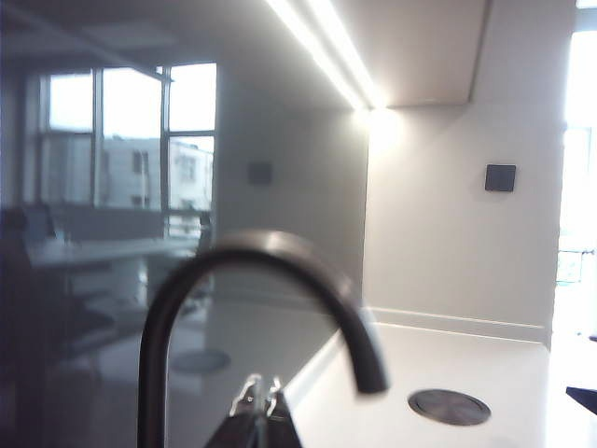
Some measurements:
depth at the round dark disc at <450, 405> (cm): 90
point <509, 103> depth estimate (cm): 133
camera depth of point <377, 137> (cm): 146
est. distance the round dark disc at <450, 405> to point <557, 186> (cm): 79
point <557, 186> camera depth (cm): 130
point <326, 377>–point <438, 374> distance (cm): 28
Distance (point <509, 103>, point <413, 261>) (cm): 58
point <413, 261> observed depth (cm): 144
